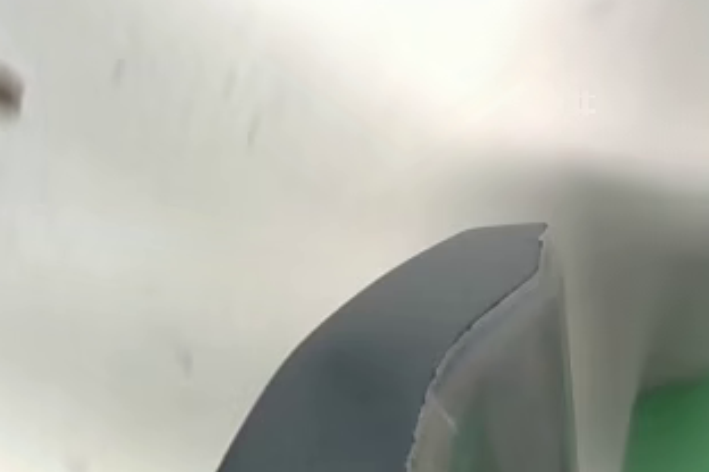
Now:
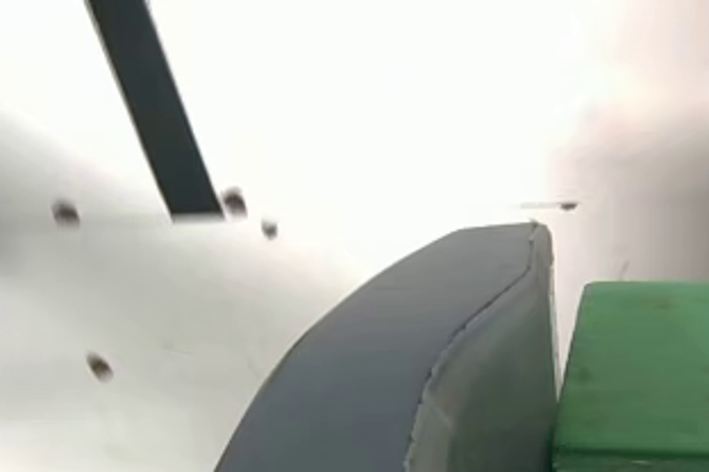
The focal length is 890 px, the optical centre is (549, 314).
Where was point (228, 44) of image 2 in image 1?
out of view
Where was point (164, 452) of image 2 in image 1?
[86, 253]
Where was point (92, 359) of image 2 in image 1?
out of view
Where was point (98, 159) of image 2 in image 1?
out of view
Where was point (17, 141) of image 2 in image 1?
out of view
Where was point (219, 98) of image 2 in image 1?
out of view
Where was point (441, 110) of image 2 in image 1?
out of view
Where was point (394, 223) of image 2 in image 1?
out of view
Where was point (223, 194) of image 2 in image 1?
out of view
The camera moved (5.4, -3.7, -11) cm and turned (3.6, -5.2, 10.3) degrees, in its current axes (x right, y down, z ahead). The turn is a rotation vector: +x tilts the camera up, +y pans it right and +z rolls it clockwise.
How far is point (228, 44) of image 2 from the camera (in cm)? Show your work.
Same point in image 1: out of view, so can't triangulate
Estimated depth ≈ 26.3 cm
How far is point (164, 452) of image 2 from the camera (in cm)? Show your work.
Same point in image 1: (86, 253)
Lens distortion: small
Without the rotation = (86, 253) rotated by (-3.6, 5.2, -10.3) degrees = (185, 383)
Disparity in y = 383 - 452 = -69 px
Pixels from centre = 383 - 314 = 69 px
Depth = (focal length * move down - pixels from centre * move ahead) / disparity = (890 * (-3.7) - 69 * (-11)) / (-69) = (-3293 - (-759)) / (-69) = -2534 / (-69) = 36.7 cm
